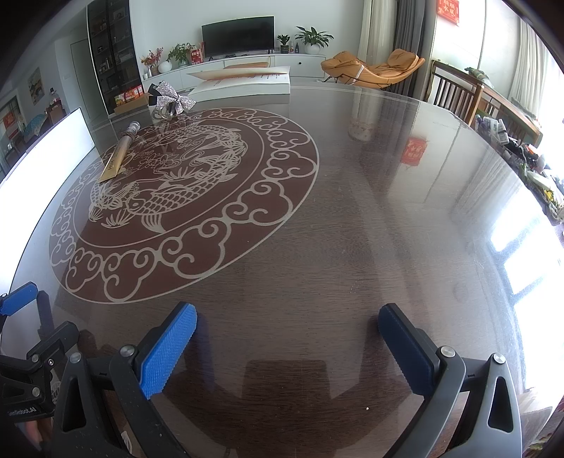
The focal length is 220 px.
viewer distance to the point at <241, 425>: 8cm.
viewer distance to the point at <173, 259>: 13cm.
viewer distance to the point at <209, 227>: 15cm.
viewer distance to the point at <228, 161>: 20cm.
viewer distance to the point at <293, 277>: 13cm.
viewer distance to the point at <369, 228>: 15cm.
